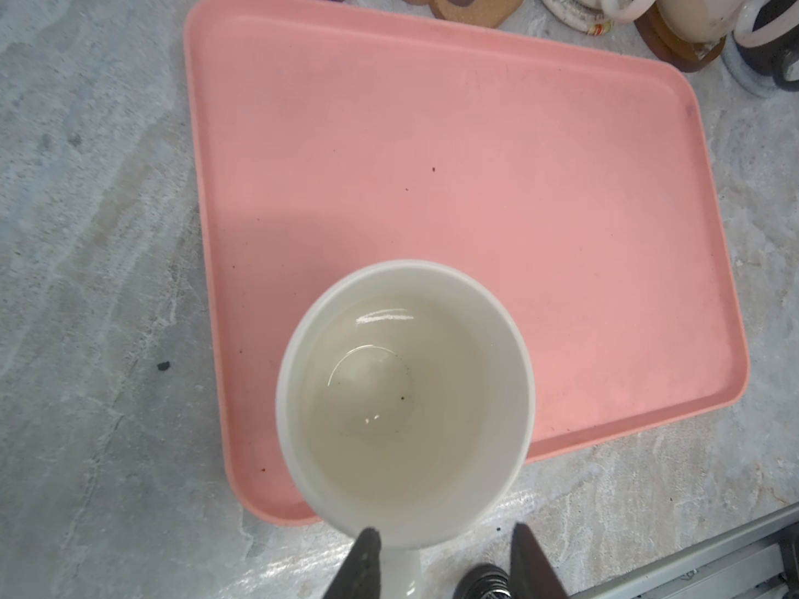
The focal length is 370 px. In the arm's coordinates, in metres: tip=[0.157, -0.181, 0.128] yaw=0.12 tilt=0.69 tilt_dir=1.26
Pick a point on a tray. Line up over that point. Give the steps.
Tray: pixel (503, 156)
Spot straight below the gripper: (420, 532)
Error right in the image ≈ 0.091 m
Error up in the image ≈ 0.193 m
Image right, in the arm's axes = (cos(yaw), sin(yaw)) = (cos(0.12), sin(0.12)) = (0.993, 0.120)
Image up, in the arm's axes = (-sin(yaw), cos(yaw)) = (-0.120, 0.993)
Move = error right × image right + error up × image up = 0.091 × (0.993, 0.120) + 0.193 × (-0.120, 0.993) = (0.067, 0.203) m
New position = tip + move = (0.157, -0.181) + (0.067, 0.203) = (0.224, 0.022) m
Distance to move = √(0.067² + 0.203²) = 0.214 m
Lined up before the move (within 0.02 m)? 0.214 ≥ 0.02, so no
